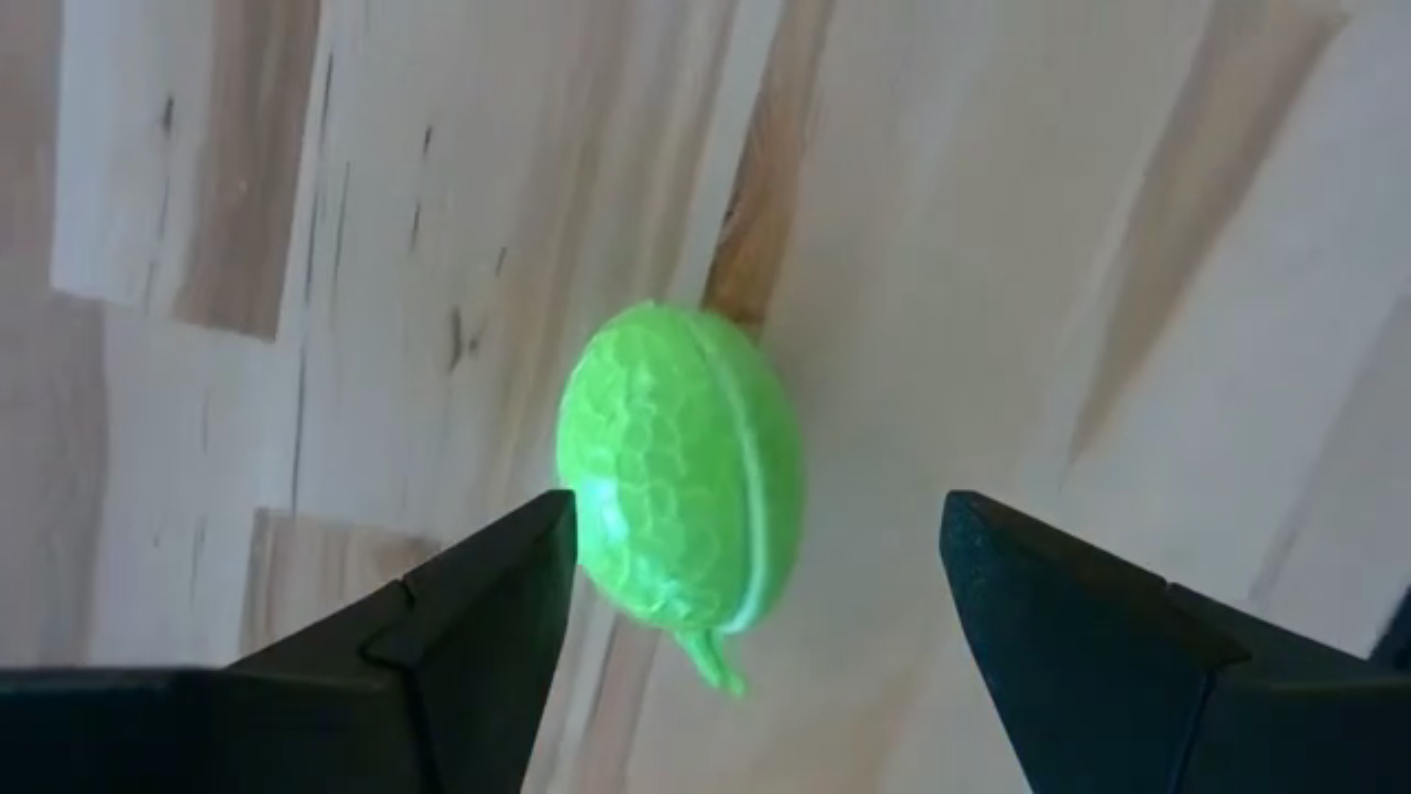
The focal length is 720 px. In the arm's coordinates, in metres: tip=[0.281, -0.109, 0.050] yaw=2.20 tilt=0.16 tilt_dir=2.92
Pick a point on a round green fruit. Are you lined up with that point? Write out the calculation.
Round green fruit: pixel (677, 490)
Spot straight below the gripper: (753, 481)
Error right in the picture ≈ -0.014 m
Error up in the picture ≈ 0.000 m
Picture right, in the arm's axes = (cos(yaw), sin(yaw)) = (cos(2.20), sin(2.20)) = (-0.589, 0.808)
Picture up, in the arm's axes = (-sin(yaw), cos(yaw)) = (-0.808, -0.589)
Move = error right · picture right + error up · picture up = -0.014 · (-0.589, 0.808) + 0.000 · (-0.808, -0.589) = (0.008, -0.011) m
Target = tip + move = (0.281, -0.109) + (0.008, -0.011) = (0.289, -0.120) m
Distance to move = √(0.008² + (-0.011)²) = 0.014 m
Lined up (within 0.02 m)? 0.014 < 0.02, so yes
